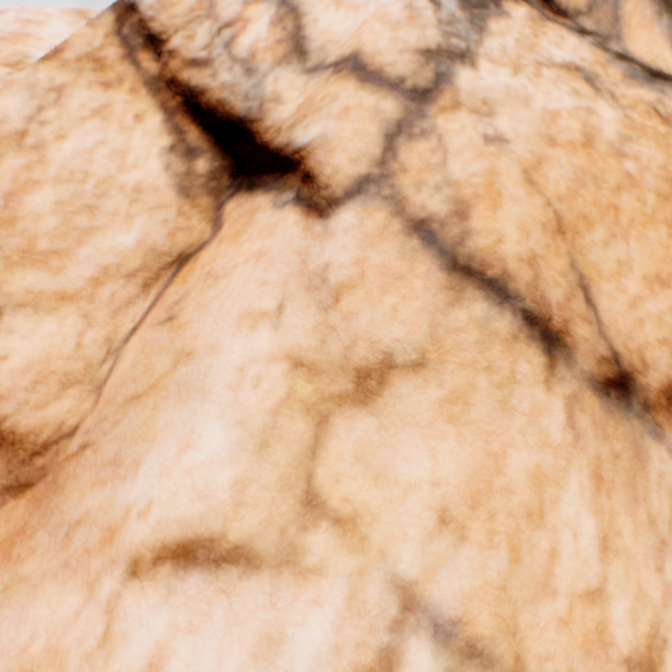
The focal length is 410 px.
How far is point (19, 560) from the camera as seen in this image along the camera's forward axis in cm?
215

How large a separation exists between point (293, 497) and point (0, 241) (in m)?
2.91

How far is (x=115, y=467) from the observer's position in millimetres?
2202

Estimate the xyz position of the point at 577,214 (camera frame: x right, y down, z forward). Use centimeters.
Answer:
(173, -87, 286)

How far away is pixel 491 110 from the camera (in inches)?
124

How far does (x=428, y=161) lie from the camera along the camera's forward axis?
2.82m

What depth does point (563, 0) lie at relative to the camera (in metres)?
4.14

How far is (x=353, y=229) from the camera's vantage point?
2548 millimetres

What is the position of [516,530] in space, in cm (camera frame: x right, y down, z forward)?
(87, 94, 188)

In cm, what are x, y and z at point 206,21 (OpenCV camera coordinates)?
(-116, -285, 388)

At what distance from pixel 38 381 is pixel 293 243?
1994 millimetres

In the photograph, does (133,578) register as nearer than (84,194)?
Yes

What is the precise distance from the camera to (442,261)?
2486 millimetres

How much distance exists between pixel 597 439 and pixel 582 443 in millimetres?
133

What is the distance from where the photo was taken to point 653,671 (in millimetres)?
1861

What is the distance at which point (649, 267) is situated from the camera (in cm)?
297

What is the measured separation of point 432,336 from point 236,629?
1.66 meters

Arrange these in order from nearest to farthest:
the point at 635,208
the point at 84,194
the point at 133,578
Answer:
1. the point at 133,578
2. the point at 635,208
3. the point at 84,194

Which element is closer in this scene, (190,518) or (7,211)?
(190,518)

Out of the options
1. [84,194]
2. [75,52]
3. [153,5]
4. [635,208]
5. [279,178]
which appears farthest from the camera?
[153,5]

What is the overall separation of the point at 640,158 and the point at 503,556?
135 inches

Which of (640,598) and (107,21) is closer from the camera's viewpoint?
(640,598)

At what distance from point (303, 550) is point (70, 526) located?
4.17 ft
